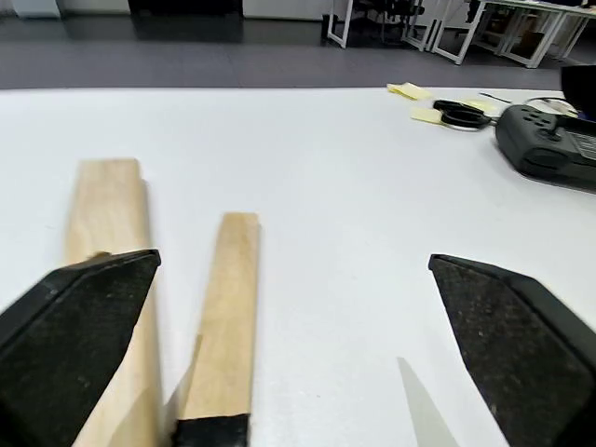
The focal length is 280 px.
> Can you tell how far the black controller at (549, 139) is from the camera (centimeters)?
27.2
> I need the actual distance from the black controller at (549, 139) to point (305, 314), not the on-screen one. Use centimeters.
30.3
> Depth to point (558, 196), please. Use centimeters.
26.2
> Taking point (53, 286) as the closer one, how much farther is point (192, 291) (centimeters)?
9.0
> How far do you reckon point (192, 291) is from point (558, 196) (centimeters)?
32.7
